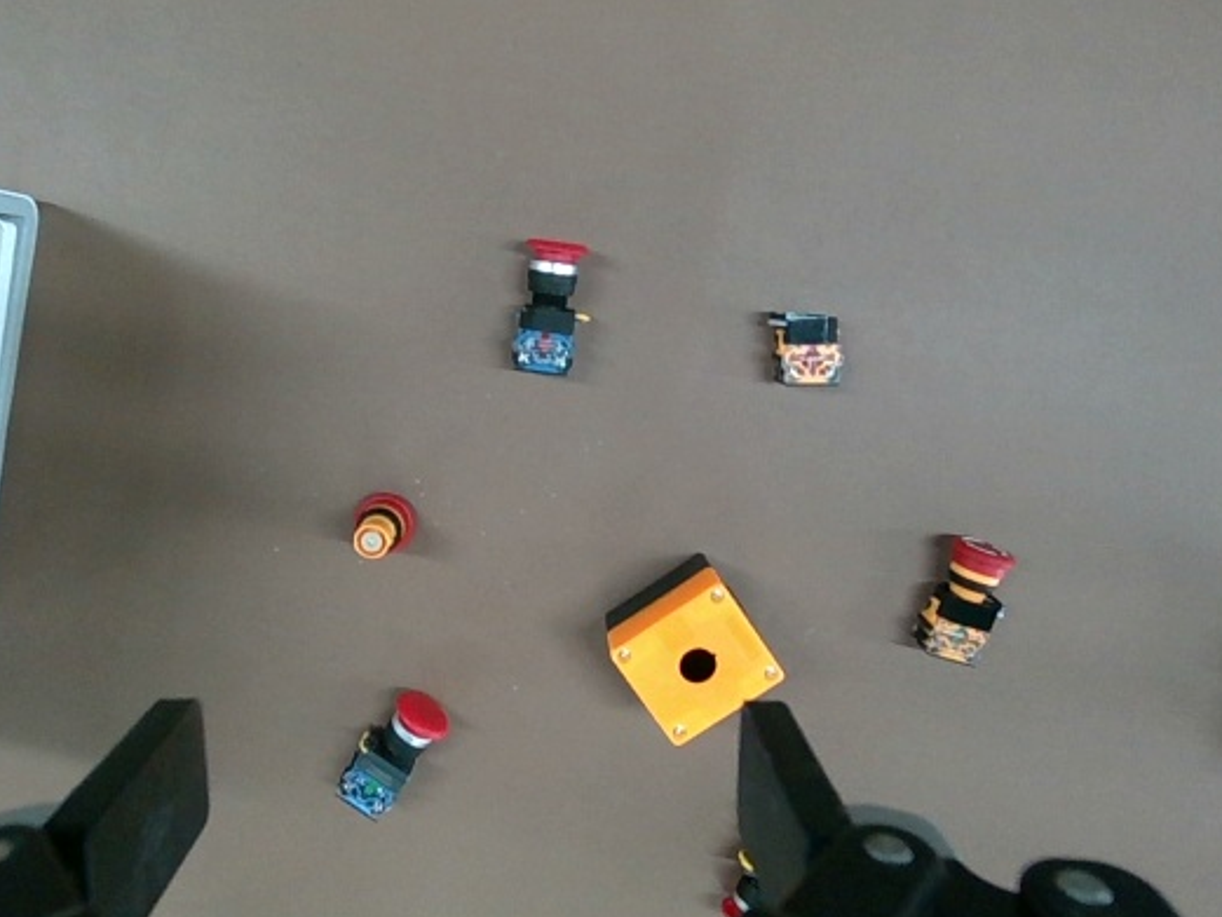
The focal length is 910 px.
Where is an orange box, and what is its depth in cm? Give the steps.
Position in the image: (690, 655)
Edges: (646, 589), (730, 714)
Size in pixels = √((730 − 646)² + (714 − 589)²) = 151 px
Real size ≈ 8.8 cm
Depth = focal length × real size ÷ size in pixels = 910 × 8.8 ÷ 151 = 53.0 cm
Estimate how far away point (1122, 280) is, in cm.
56.0
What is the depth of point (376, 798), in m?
0.57
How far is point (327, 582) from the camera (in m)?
0.58
